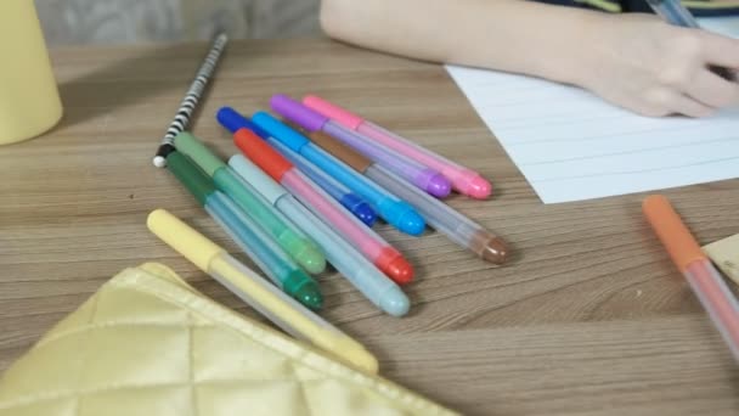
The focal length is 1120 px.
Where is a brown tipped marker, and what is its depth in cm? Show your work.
Location: (421, 202)
Endpoints: (306, 134), (506, 258)
Size in the image = √((506 - 306)² + (258 - 134)²) = 235 px
True size ≈ 12.4 cm
Distance from the camera = focal length × true size / size in the image = 1120 × 12.4 / 235 = 59.1 cm
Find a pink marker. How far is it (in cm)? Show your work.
Location: (405, 149)
Endpoints: (305, 97), (490, 192)
Size in the image = √((490 - 305)² + (192 - 97)²) = 208 px
True size ≈ 11.8 cm
Distance from the camera = focal length × true size / size in the image = 1120 × 11.8 / 208 = 63.5 cm
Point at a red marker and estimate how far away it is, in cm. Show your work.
Location: (325, 207)
Endpoints: (236, 131), (411, 279)
Size in the image = √((411 - 236)² + (279 - 131)²) = 229 px
True size ≈ 12.1 cm
Distance from the camera = focal length × true size / size in the image = 1120 × 12.1 / 229 = 59.2 cm
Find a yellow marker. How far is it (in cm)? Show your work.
Location: (258, 290)
Endpoints: (148, 214), (374, 372)
Size in the image = √((374 - 148)² + (372 - 214)²) = 276 px
True size ≈ 13.2 cm
Distance from the camera = focal length × true size / size in the image = 1120 × 13.2 / 276 = 53.6 cm
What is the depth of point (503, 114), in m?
0.70
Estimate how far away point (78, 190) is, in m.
0.63
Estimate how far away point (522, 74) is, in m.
0.76
